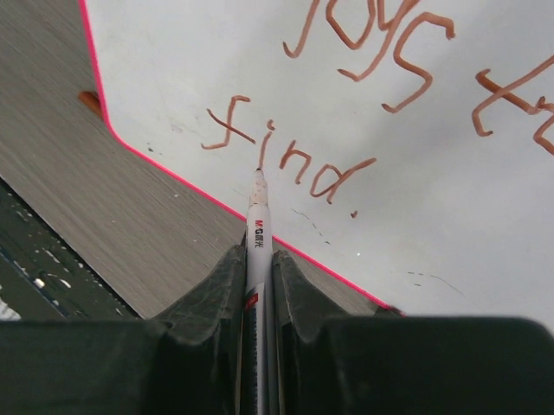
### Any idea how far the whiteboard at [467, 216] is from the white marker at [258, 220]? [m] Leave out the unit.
0.141

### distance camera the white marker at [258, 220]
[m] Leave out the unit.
0.149

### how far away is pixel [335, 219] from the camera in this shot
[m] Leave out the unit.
0.282

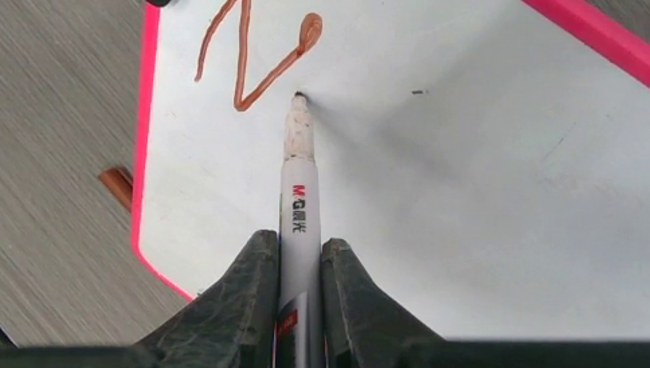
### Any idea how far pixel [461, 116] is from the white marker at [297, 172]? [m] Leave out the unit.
0.046

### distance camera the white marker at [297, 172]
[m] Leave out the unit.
0.149

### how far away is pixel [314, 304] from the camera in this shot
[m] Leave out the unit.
0.120

